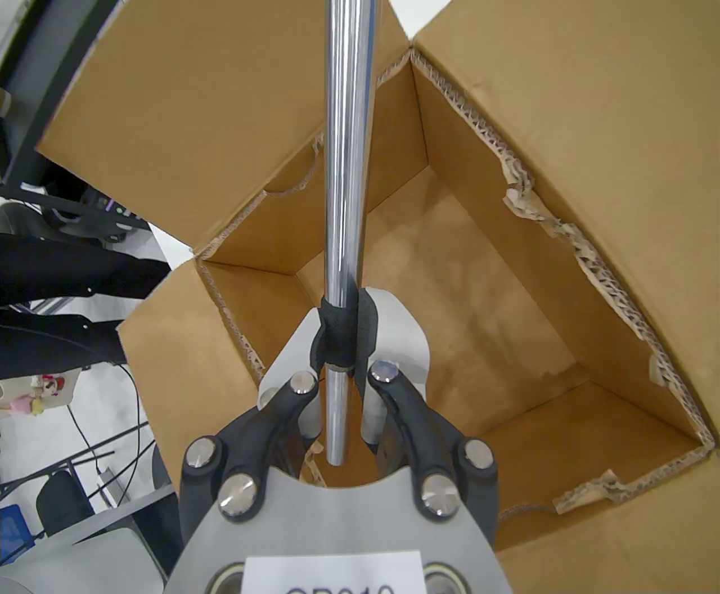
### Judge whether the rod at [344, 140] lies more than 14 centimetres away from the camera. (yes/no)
no

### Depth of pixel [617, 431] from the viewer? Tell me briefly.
From the lens, pixel [617, 431] is about 18.6 centimetres away.

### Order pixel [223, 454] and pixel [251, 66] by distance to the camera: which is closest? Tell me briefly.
Looking at pixel [223, 454] and pixel [251, 66], what sits nearer the lens is pixel [223, 454].

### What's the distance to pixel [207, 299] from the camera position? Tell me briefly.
The distance between the lens and pixel [207, 299] is 23.0 centimetres.

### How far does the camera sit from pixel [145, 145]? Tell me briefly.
Pixel [145, 145] sits 17.3 centimetres from the camera.

